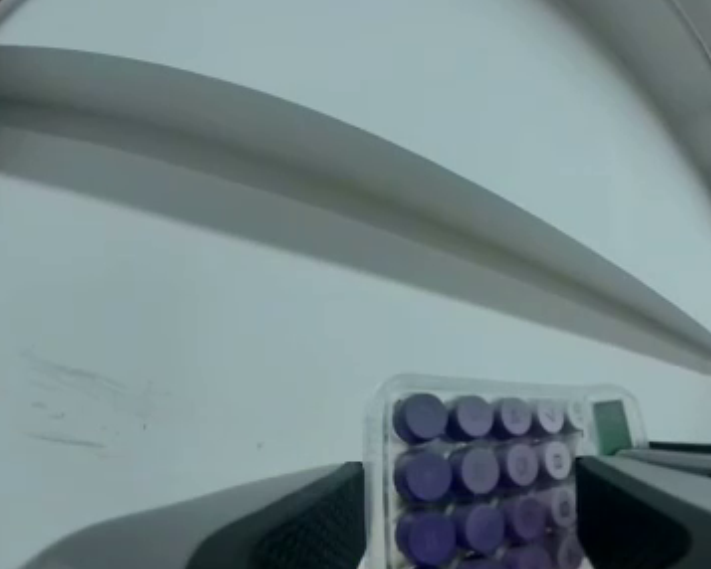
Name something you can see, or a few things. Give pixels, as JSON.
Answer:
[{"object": "keys", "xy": [484, 498]}]

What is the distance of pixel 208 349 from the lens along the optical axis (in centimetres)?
45.5

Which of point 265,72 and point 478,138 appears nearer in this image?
point 265,72

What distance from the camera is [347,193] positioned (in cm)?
56.7

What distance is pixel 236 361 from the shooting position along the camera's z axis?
460 millimetres

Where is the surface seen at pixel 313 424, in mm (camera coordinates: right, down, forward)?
(-75, 217, 460)

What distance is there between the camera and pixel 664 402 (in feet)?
2.251

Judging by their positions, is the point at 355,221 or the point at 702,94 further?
the point at 702,94

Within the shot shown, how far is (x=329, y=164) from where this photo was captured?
1.685 ft

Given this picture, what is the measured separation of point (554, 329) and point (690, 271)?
81.9 centimetres

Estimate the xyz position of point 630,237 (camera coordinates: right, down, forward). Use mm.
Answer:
(718, -147, 576)

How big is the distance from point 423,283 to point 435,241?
0.314ft

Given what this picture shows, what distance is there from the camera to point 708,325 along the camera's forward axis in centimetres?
67.3

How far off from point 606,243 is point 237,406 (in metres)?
0.812

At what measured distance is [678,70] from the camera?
86.5cm

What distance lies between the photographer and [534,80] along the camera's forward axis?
1.987ft

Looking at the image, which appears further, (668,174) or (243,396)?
(668,174)

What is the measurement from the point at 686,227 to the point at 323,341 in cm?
151.4
